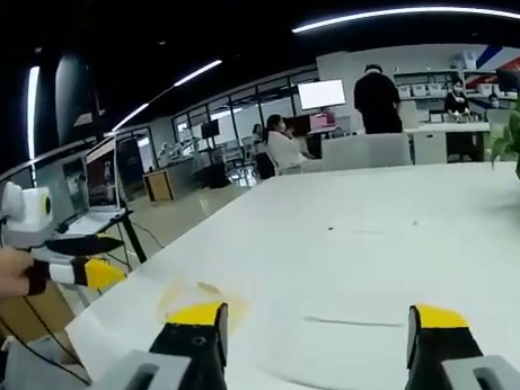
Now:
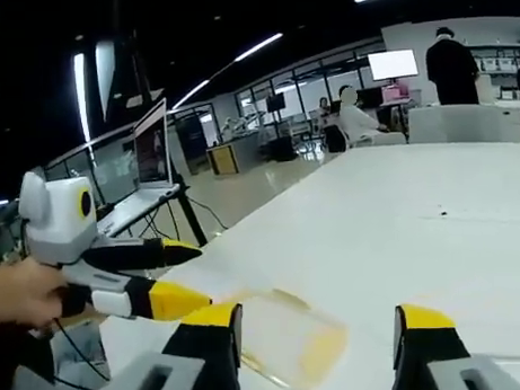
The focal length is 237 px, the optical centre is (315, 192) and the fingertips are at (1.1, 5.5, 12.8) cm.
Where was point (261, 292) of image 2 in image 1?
[191, 287]
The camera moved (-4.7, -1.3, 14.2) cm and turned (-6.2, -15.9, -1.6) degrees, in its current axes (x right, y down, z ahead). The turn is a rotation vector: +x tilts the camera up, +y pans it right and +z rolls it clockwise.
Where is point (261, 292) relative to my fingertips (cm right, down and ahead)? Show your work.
Same point in image 1: (191, 287)
Lens distortion: too large to triangulate
Estimated depth ≈ 33.8 cm
Right of the camera ≈ -8.4 cm
Down from the camera ≈ 15.5 cm
Offset = (right, down, depth) - fingertips = (-8.4, 15.5, 33.8) - (1.1, 5.5, 12.8) = (-9.5, 10.0, 21.0) cm
Between the fingers? no
